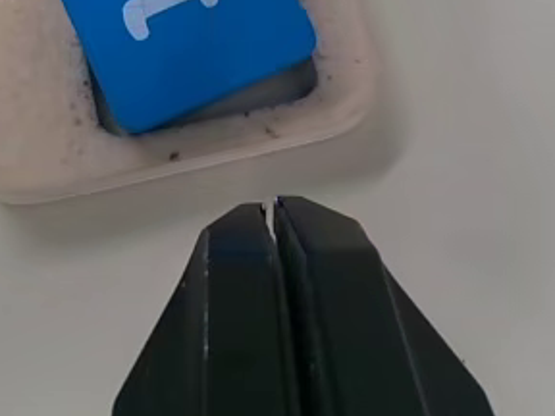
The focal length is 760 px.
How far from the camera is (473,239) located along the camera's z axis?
13.0 centimetres

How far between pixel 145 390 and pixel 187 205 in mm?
60

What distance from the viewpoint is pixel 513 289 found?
13.0 centimetres

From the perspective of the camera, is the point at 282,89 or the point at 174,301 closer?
the point at 174,301

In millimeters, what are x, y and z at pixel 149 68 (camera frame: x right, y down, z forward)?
(-19, -21, 112)

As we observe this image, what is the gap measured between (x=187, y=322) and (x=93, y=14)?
0.060m

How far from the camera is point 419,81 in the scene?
0.434 ft

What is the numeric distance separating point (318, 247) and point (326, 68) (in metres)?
0.054

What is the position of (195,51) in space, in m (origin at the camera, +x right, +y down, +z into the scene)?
(-0.012, -0.024, 0.112)

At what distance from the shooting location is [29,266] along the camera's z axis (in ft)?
0.405

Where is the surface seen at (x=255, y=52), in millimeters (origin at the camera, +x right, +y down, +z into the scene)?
(-3, -23, 113)

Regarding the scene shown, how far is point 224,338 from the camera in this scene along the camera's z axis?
67mm

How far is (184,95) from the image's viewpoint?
11.2cm

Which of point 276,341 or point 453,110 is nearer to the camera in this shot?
point 276,341

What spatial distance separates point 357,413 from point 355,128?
7.4cm

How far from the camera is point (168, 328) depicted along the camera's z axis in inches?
2.84

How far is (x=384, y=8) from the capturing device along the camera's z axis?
0.438 ft

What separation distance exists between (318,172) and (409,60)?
1.03 inches

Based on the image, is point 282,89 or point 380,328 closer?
point 380,328

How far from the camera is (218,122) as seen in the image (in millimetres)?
120

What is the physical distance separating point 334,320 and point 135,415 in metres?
0.019
